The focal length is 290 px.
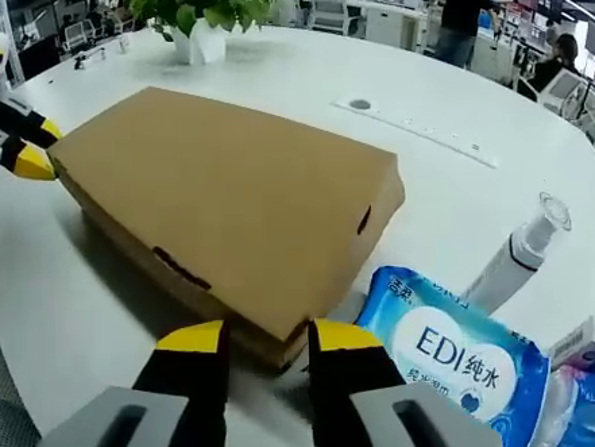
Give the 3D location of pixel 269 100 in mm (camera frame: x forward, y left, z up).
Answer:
(460, 46, 213)

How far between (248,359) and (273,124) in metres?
0.178

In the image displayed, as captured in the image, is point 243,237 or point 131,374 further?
point 131,374

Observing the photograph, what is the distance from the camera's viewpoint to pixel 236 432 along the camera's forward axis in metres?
0.149

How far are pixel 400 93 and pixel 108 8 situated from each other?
21.168 feet

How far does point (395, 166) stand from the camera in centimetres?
19.1

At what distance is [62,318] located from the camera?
0.182m

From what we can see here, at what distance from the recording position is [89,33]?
11.334 ft

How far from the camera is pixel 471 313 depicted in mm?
170

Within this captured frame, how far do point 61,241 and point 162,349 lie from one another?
0.878ft

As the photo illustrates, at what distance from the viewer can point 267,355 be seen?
12.6 cm

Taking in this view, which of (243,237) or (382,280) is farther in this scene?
(382,280)

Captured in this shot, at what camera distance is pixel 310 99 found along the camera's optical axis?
46.7cm

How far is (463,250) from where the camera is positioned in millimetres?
255

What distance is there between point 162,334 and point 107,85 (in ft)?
2.370

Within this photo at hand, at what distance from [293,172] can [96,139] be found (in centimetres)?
18.5

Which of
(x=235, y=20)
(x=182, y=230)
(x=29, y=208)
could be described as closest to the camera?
(x=182, y=230)

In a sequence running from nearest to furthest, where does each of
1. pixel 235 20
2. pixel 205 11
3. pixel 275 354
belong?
pixel 275 354 < pixel 205 11 < pixel 235 20

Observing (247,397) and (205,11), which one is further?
(205,11)

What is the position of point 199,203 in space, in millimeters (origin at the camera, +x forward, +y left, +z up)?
(154, 56, 11)

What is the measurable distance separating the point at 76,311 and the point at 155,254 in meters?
0.154

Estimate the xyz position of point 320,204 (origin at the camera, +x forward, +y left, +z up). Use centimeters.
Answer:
(15.5, -1.3, 1.0)

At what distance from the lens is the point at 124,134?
0.681 feet
